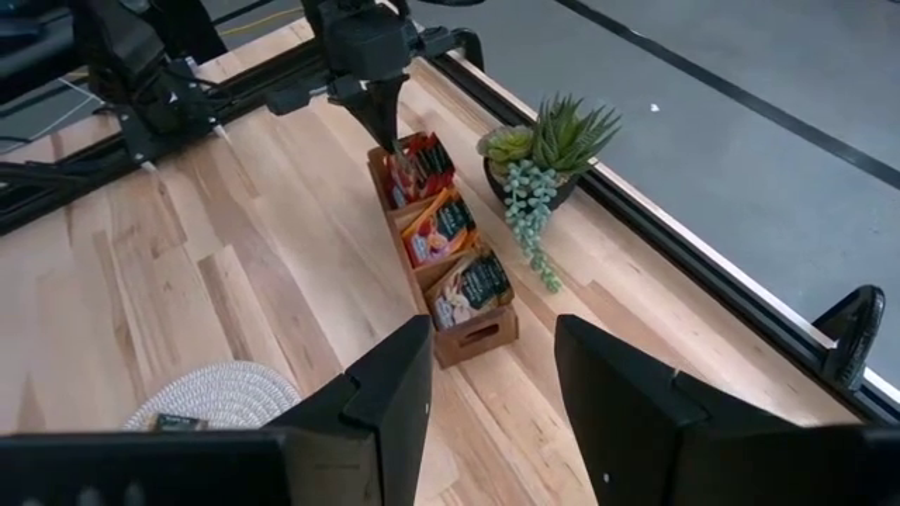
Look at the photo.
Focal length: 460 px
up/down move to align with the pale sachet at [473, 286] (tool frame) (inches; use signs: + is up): -4.5
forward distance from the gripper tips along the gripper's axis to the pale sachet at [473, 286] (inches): 10.7
